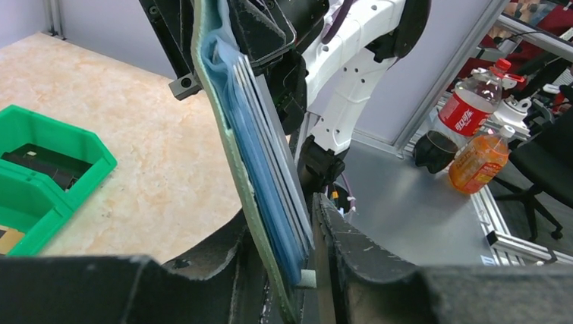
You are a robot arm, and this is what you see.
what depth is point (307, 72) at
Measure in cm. 34cm.
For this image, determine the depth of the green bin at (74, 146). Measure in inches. 22in.
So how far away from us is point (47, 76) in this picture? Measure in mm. 727mm.
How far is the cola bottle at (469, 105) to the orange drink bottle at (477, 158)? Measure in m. 0.15m.
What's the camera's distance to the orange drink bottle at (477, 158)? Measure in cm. 84cm.
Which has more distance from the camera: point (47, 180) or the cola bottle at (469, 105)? The cola bottle at (469, 105).
